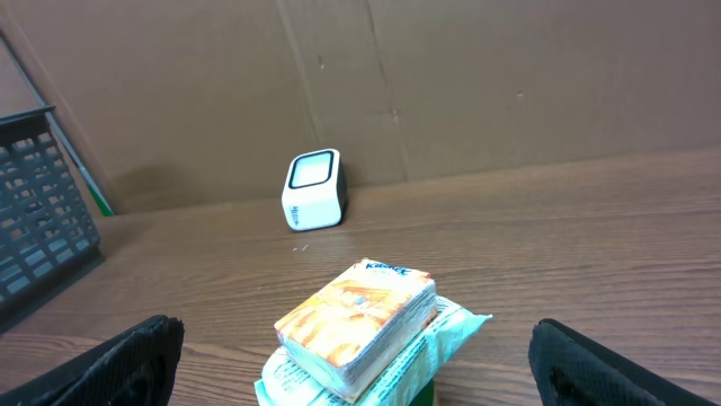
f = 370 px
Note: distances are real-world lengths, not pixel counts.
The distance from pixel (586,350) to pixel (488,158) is 0.55 meters.
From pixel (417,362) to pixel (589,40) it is 0.49 meters.
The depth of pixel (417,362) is 0.19 meters.
